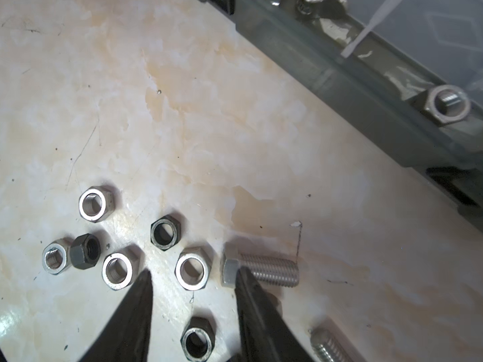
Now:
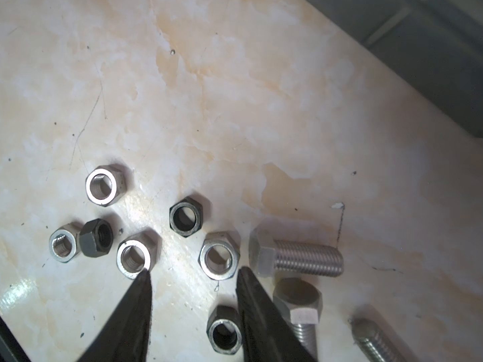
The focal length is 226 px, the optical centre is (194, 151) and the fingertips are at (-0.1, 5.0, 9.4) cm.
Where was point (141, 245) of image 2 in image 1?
[124, 258]
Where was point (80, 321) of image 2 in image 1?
[65, 333]
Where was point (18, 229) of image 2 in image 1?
[14, 243]
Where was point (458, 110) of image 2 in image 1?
[385, 144]
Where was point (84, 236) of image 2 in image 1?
[74, 248]
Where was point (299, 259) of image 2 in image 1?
[261, 270]
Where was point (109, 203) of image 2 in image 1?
[98, 220]
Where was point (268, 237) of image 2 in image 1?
[234, 251]
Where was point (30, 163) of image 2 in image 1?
[31, 183]
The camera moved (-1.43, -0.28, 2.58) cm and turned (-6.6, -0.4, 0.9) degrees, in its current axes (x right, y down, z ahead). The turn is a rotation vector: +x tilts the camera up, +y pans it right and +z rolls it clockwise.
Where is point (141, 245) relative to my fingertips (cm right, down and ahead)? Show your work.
Same point in image 1: (124, 258)
Lens distortion: small
Without the rotation = (124, 258) rotated by (6.6, 0.4, -0.9) degrees = (130, 228)
Parallax in y = 228 − 245 = -17 px
Pixels from centre = 228 − 151 = 77 px
Depth = (focal length × move down − pixels from centre × move ahead) ÷ parallax = (226 × (-0.28) − 77 × 2.58) ÷ (-17) = (-63.28 − 198.66) ÷ (-17) = -261.94 ÷ (-17) = 15.4 cm
Right of the camera ≈ -3.6 cm
Down from the camera ≈ 6.0 cm
Offset = (right, down, depth) − fingertips = (-3.6, 6.0, 15.4) − (-0.1, 5.0, 9.4) = (-3.5, 1.0, 6.0) cm
Is that point where the fingertips would close? no
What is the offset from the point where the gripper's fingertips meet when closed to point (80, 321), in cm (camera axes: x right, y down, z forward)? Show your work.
Same point in image 1: (65, 333)
Lens distortion: small
Without the rotation = (65, 333) rotated by (6.6, 0.4, -0.9) degrees = (80, 295)
Parallax in y = 295 − 321 = -26 px
Pixels from centre = 295 − 151 = 144 px
Depth = (focal length × move down − pixels from centre × move ahead) ÷ parallax = (226 × (-0.28) − 144 × 2.58) ÷ (-26) = (-63.28 − 371.52) ÷ (-26) = -434.8 ÷ (-26) = 16.7 cm
Right of the camera ≈ -8.4 cm
Down from the camera ≈ 11.8 cm
Offset = (right, down, depth) − fingertips = (-8.4, 11.8, 16.7) − (-0.1, 5.0, 9.4) = (-8.3, 6.8, 7.3) cm
Is that point where the fingertips would close? no
